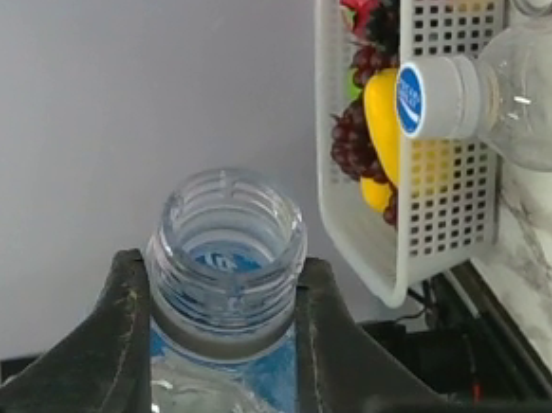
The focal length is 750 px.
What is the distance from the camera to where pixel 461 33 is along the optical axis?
0.585 metres

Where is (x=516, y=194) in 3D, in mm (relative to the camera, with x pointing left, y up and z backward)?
(-201, 11, -623)

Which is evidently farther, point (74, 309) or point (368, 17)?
point (74, 309)

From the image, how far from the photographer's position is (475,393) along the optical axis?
28.40 inches

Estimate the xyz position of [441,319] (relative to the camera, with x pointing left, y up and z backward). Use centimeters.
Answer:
(-17.2, -11.7, -78.5)

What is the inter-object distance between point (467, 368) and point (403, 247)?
177 millimetres

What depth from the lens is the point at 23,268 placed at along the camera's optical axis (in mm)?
893

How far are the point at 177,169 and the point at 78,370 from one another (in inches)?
31.39

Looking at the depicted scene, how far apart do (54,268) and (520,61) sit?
2.422 feet

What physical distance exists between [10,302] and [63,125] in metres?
0.245

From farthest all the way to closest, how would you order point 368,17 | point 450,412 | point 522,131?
1. point 368,17
2. point 522,131
3. point 450,412

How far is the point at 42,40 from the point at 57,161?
5.56 inches

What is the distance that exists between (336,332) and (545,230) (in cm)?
52.7

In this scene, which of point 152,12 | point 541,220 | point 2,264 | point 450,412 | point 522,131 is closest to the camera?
point 450,412

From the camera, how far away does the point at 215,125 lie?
85.8 cm

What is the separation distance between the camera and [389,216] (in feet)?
2.320

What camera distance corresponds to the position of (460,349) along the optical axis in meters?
0.714

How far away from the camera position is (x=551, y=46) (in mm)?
267

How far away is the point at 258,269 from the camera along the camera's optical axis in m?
0.134

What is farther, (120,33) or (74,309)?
(74,309)

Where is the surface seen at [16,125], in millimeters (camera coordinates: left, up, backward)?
(283, 88, -804)

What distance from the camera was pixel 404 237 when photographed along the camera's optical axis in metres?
0.611

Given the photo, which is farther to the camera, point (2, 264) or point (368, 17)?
point (2, 264)
